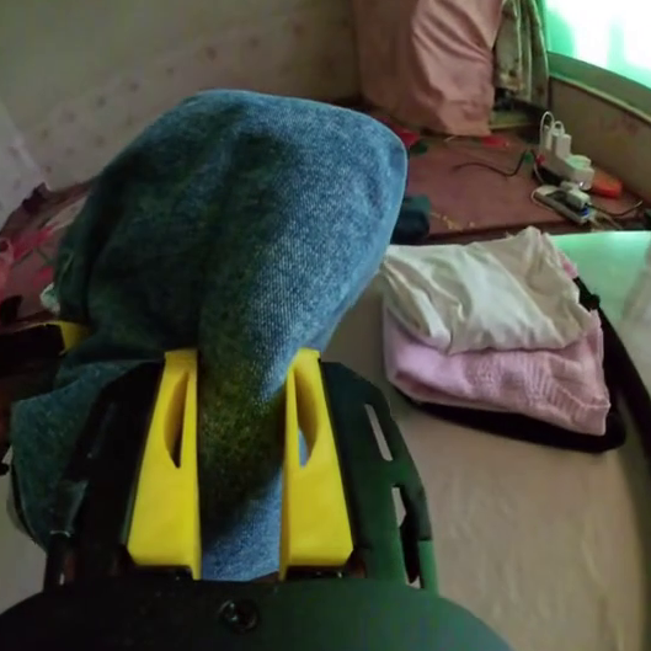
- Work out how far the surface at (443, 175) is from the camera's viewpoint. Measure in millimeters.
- 1068 mm
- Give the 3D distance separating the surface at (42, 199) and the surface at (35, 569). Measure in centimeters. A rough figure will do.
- 287 cm
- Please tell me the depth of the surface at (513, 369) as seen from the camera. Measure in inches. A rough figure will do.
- 15 in
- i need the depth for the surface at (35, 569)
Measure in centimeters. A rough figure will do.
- 29 cm
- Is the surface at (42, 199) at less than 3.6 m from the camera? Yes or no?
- yes
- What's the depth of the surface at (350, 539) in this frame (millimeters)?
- 62 mm
